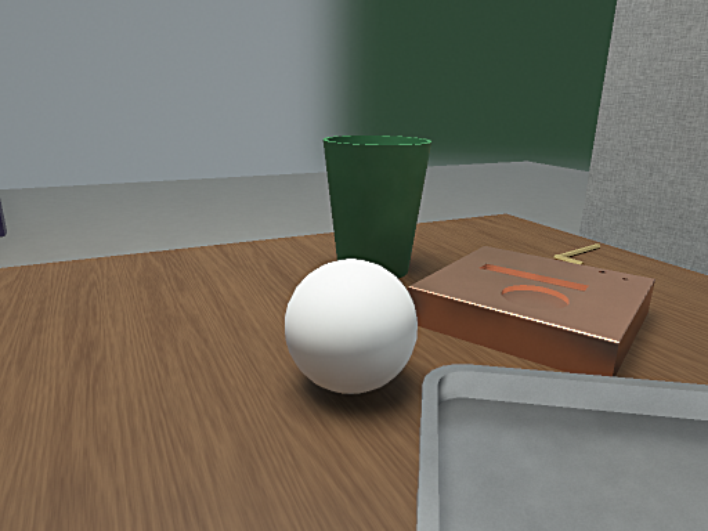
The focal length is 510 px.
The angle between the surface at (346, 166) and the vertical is 7 degrees.
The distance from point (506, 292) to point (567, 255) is 18 centimetres.
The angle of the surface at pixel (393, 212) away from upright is 7 degrees.
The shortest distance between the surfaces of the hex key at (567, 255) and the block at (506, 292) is 7 centimetres.
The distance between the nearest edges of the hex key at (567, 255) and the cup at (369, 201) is 14 centimetres.
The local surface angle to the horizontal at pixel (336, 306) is 50 degrees.
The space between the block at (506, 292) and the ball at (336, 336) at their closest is 5 centimetres.
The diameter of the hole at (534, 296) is 4 centimetres.
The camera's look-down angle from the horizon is 19 degrees.
